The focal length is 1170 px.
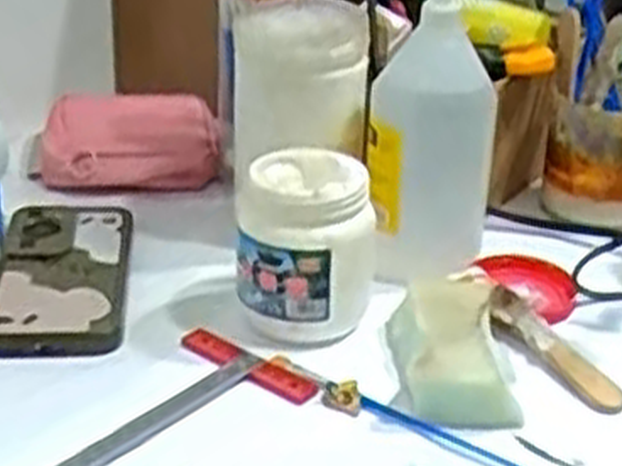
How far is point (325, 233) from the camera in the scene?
63.6 cm

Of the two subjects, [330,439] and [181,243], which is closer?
[330,439]

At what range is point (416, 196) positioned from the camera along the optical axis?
2.340 feet

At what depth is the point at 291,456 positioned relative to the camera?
568 mm

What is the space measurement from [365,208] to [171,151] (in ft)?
0.759

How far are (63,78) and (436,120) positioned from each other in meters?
0.379

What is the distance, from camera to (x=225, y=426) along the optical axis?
59.8 centimetres

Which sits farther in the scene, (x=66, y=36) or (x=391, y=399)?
(x=66, y=36)

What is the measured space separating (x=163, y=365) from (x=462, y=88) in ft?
0.779

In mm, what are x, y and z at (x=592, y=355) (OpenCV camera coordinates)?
(161, 70, 666)

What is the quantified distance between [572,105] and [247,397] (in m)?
0.321

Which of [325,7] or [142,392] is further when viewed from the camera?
[325,7]

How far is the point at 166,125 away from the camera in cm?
86.7

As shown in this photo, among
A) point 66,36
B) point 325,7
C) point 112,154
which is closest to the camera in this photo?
point 325,7

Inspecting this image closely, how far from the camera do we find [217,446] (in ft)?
1.915

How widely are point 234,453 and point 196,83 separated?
450mm

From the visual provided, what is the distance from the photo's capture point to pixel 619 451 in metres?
0.580

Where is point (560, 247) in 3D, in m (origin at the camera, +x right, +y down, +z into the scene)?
(0.167, 0.010, 0.779)

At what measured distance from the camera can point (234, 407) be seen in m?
0.615

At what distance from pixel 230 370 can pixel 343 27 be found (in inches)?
9.12

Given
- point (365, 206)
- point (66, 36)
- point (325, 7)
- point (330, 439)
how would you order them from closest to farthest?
point (330, 439) < point (365, 206) < point (325, 7) < point (66, 36)

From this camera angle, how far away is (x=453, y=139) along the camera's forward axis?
0.705 metres

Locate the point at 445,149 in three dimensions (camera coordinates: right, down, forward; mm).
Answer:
(81, -51, 707)
